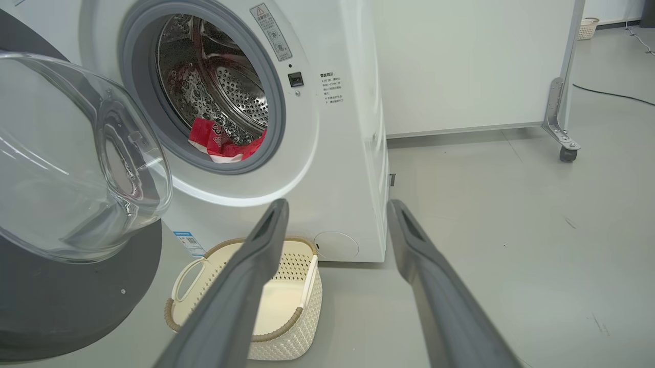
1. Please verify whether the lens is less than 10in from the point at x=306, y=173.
No
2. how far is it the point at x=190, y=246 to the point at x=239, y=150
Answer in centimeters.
29.9cm
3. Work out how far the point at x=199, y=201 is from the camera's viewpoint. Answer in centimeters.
I'd estimate 57.1cm.
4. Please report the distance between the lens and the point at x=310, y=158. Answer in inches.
Close to 18.4in.
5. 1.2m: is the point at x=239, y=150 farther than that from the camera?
No
